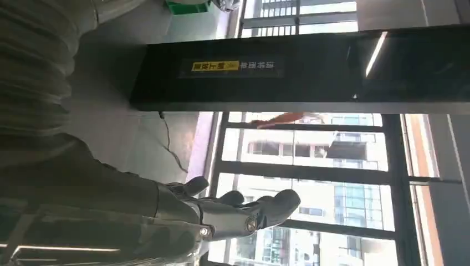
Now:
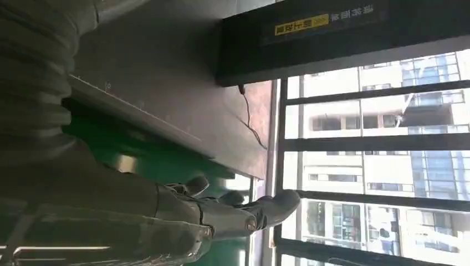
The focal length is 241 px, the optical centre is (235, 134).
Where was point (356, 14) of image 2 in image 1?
[260, 66]
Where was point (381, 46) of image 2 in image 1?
[275, 97]
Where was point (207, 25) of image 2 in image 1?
[126, 51]
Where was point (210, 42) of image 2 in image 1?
[129, 67]
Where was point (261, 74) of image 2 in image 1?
[176, 105]
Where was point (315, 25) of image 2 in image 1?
[226, 68]
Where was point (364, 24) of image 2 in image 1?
[265, 76]
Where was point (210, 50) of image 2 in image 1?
[127, 75]
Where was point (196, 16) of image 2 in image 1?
[113, 41]
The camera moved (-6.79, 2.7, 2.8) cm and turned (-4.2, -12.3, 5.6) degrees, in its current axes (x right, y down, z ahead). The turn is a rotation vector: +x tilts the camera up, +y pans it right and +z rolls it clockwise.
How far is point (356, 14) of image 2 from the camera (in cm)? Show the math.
Same point in image 1: (260, 66)
Lens distortion: small
Corrected for the turn = (260, 66) rotated by (4.2, 12.3, -5.6) degrees = (307, 38)
Shift in x = 307 - 356 = -49 px
Pixels from centre = 307 - 235 = 72 px
Depth = (focal length * move right - pixels from centre * move ahead) / shift = (241 * (-6.79) - 72 * 2.8) / (-49) = (-1636.39 - 201.6) / (-49) = -1837.99 / (-49) = 37.5 cm
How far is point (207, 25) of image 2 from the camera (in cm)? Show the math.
Same point in image 1: (126, 51)
Lens distortion: small
Corrected for the turn = (126, 51) rotated by (4.2, 12.3, -5.6) degrees = (174, 46)
Shift in x = 174 - 207 = -33 px
Pixels from centre = 174 - 235 = -61 px
Depth = (focal length * move right - pixels from centre * move ahead) / shift = (241 * (-6.79) - (-61) * 2.8) / (-33) = (-1636.39 - (-170.8)) / (-33) = -1465.59 / (-33) = 44.4 cm
